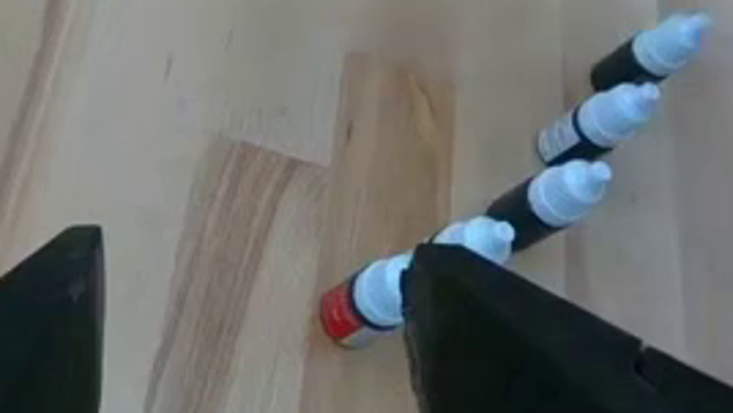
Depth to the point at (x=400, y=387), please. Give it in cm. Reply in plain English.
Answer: Relative to the camera, the point at (x=400, y=387) sits at a depth of 27.7 centimetres.
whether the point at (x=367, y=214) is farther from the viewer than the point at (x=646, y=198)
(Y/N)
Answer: N.
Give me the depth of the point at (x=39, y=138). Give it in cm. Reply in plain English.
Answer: The estimated depth of the point at (x=39, y=138) from the camera is 25.2 centimetres.
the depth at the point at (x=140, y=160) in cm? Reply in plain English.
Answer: The camera is separated from the point at (x=140, y=160) by 26.4 centimetres.
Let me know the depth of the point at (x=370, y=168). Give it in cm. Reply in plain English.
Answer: From the viewpoint of this photo, the point at (x=370, y=168) is 30.0 centimetres away.
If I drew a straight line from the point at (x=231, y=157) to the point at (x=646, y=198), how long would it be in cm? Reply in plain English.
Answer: A straight line from the point at (x=231, y=157) to the point at (x=646, y=198) would be 15.7 centimetres long.
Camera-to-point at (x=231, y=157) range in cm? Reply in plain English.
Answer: The z-distance from the camera to the point at (x=231, y=157) is 27.8 centimetres.
